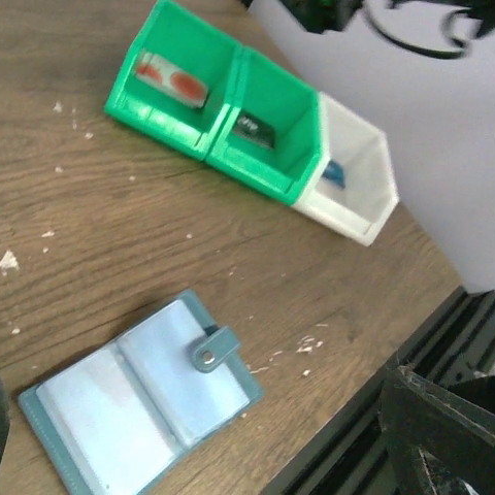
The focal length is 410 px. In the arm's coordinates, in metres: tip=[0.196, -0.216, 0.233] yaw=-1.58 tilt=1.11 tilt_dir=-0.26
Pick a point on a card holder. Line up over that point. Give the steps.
Card holder: at (120, 417)
Where the gripper would land: (42, 483)
Gap right in the image ≈ 0.042 m
Gap up in the image ≈ 0.041 m
Image right, in the arm's axes = (cos(yaw), sin(yaw)) = (cos(-1.58), sin(-1.58)) = (-0.009, -1.000)
Image up, in the arm's axes = (-sin(yaw), cos(yaw)) = (1.000, -0.009)
Move = gap right × image right + gap up × image up = 0.042 × (-0.009, -1.000) + 0.041 × (1.000, -0.009) = (0.041, -0.042) m
Goal = tip + move = (0.196, -0.216) + (0.041, -0.042) = (0.237, -0.258) m
Distance to move = √(0.041² + (-0.042)²) = 0.059 m
Already lined up (within 0.02 m)? 0.059 ≥ 0.02, so no
